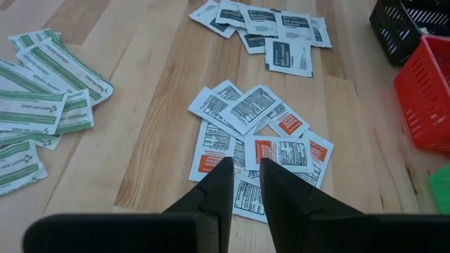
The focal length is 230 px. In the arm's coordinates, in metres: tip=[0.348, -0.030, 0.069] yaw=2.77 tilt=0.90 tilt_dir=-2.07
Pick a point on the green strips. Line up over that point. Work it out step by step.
Green strips: pixel (42, 98)
Where the gripper would land: (221, 202)
Offset right in the image ≈ -0.151 m
Offset up in the image ≈ 0.075 m
Image right, in the arm's axes = (cos(yaw), sin(yaw)) = (cos(2.77), sin(2.77)) = (-0.932, 0.363)
Image up, in the arm's axes = (-sin(yaw), cos(yaw)) = (-0.363, -0.932)
Move = offset right × image right + offset up × image up = -0.151 × (-0.932, 0.363) + 0.075 × (-0.363, -0.932) = (0.114, -0.125) m
Goal = tip + move = (0.348, -0.030) + (0.114, -0.125) = (0.462, -0.155) m
Distance to move = √(0.114² + (-0.125)²) = 0.169 m
Lined up to begin with (within 0.02 m)? 0.169 ≥ 0.02, so no
